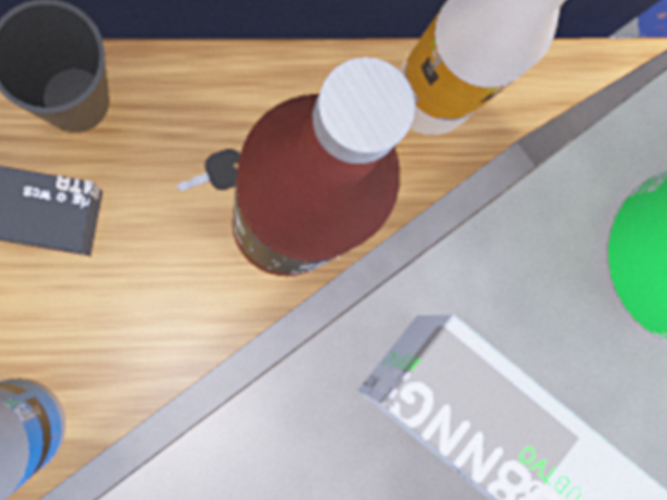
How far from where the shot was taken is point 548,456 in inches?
9.17

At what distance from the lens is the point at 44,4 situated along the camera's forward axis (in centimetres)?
43.8

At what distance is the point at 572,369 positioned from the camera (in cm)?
28.3

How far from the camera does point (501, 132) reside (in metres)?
0.567

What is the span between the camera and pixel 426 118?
52.5 centimetres

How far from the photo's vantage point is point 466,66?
428 mm

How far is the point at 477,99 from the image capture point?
18.57 inches

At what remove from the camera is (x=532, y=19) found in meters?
0.384

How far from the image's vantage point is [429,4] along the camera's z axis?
40.38 inches
